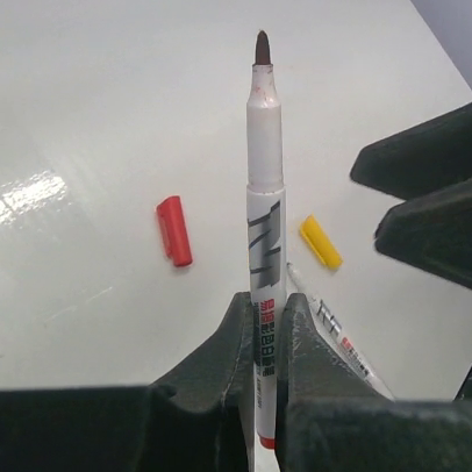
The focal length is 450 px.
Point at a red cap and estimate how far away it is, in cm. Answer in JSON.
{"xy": [170, 212], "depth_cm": 26.3}
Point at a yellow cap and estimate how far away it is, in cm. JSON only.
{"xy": [312, 231], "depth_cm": 32.5}
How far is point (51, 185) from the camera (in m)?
0.238
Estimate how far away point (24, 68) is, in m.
0.253
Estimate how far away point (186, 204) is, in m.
0.281
